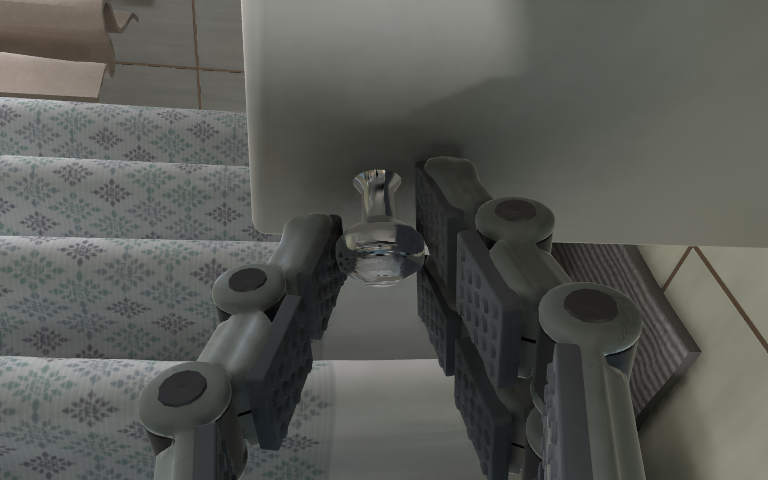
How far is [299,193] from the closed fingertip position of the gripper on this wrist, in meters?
0.03

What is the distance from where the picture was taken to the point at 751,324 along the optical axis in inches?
23.41

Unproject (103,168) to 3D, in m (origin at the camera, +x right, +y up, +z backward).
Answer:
(-0.376, 0.096, -0.819)

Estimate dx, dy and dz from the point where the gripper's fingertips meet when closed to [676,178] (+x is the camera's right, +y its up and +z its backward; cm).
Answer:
(7.5, 2.0, -1.0)

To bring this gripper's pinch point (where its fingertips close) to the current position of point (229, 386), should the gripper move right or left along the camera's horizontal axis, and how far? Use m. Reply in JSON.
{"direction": "left", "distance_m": 0.025}

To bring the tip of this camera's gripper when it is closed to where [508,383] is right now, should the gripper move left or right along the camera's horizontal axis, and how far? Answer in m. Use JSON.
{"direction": "right", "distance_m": 0.022}

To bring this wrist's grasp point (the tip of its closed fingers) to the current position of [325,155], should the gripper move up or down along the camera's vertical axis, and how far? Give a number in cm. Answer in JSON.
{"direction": "up", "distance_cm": 2.4}

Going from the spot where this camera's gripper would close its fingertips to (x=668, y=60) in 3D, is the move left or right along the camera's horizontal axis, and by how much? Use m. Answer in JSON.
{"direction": "right", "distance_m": 0.053}

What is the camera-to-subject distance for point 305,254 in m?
0.13

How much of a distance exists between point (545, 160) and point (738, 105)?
4.1 cm

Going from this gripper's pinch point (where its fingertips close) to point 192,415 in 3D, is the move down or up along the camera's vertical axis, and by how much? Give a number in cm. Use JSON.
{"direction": "down", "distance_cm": 2.2}

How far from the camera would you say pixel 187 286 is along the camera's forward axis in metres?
0.71

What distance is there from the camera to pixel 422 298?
0.507ft

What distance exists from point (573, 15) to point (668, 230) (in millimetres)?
108

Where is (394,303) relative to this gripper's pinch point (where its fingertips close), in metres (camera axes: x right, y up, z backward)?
(0.014, -0.075, -0.622)

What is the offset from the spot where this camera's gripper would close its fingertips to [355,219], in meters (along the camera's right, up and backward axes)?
(-0.007, 0.010, -0.024)

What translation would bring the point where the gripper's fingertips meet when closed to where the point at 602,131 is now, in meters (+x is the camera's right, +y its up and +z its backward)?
(0.049, 0.029, 0.012)

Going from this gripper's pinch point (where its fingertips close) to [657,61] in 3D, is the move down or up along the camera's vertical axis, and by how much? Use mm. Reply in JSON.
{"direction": "up", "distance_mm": 38}

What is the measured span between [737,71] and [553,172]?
45 millimetres

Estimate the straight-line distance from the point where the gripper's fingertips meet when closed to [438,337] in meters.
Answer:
0.02
